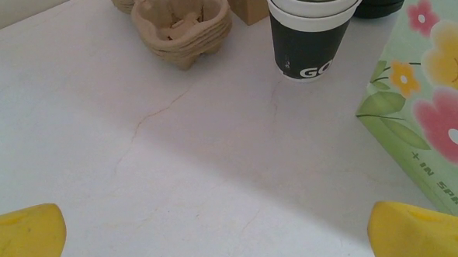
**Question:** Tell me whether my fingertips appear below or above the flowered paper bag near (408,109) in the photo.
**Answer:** below

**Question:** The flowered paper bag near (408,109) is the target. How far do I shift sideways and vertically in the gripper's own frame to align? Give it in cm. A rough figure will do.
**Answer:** 15 cm to the right, 3 cm down

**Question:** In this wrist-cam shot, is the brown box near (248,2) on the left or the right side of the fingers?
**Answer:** right

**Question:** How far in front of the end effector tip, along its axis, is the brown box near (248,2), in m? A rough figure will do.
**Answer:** 0.33 m

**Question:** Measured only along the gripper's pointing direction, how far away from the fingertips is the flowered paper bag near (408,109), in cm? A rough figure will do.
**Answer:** 15 cm

